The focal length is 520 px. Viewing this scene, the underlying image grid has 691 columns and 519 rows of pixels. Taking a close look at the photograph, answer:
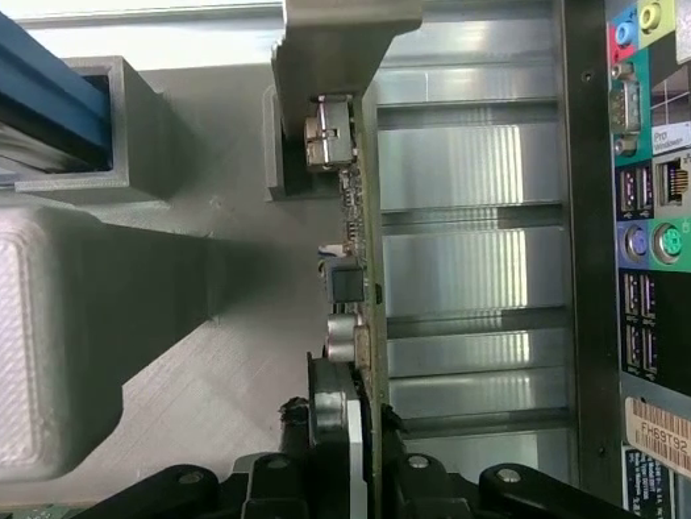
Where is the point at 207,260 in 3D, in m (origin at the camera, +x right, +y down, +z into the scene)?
(-0.050, 0.000, 0.186)

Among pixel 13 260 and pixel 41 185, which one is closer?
pixel 13 260

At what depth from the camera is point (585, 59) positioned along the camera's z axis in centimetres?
18.6

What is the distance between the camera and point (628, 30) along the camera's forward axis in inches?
6.84

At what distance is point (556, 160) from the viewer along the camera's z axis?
7.98 inches

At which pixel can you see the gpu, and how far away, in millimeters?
(359, 248), 128 millimeters

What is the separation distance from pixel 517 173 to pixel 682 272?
6.7 centimetres

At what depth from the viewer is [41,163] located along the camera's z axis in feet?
0.445

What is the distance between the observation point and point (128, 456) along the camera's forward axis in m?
0.187

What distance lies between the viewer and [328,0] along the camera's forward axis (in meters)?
0.084

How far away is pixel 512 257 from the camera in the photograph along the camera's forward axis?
0.203 m

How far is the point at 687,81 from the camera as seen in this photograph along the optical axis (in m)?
0.152

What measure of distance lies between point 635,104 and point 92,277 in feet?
0.577

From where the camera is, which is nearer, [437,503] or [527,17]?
[437,503]

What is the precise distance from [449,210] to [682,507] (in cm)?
13.6

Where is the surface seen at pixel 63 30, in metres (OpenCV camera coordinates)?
(-0.105, -0.085, 0.187)

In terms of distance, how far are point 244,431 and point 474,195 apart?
12.5 centimetres

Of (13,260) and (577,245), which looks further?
(577,245)
